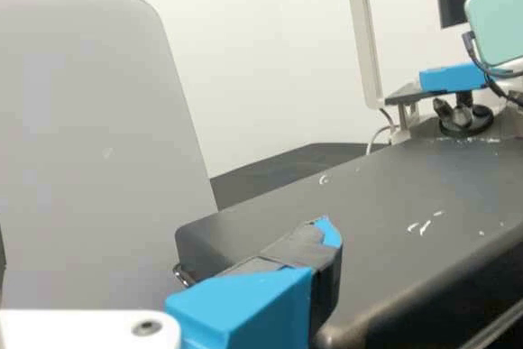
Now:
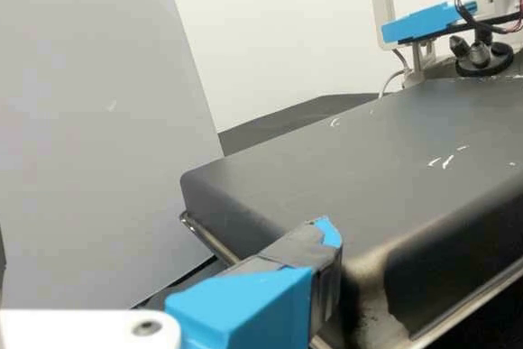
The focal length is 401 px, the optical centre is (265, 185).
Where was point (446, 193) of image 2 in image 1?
[423, 260]
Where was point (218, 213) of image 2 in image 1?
[212, 269]
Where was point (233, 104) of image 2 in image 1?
[228, 149]
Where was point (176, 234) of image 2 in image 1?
[169, 285]
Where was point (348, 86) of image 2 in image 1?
[339, 133]
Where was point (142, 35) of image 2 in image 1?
[145, 99]
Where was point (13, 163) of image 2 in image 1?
[16, 219]
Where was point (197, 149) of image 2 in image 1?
[193, 202]
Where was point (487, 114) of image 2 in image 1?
[463, 180]
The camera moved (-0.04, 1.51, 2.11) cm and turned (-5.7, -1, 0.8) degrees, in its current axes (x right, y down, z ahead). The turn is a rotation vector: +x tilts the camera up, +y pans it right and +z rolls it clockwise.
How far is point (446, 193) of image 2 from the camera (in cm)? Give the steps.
Same point in image 1: (423, 260)
Lens distortion: small
Without the rotation = (423, 260) rotated by (5.7, 1, -0.8) degrees = (430, 217)
Shift in y = 217 - 193 = 24 px
Pixels from centre = 217 - 185 = 32 px
Depth = (focal length × move down - pixels from centre × move ahead) / shift = (401 × 1.51 - 32 × 2.11) / 24 = (605.51 - 67.52) / 24 = 537.99 / 24 = 22.4 cm
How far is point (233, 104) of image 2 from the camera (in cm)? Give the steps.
Same point in image 1: (228, 149)
Lens distortion: small
Without the rotation = (228, 149) rotated by (5.7, 1, -0.8) degrees = (234, 109)
Shift in y = 109 - 104 = 5 px, too small to triangulate
Depth by eye ≈ 168.2 cm
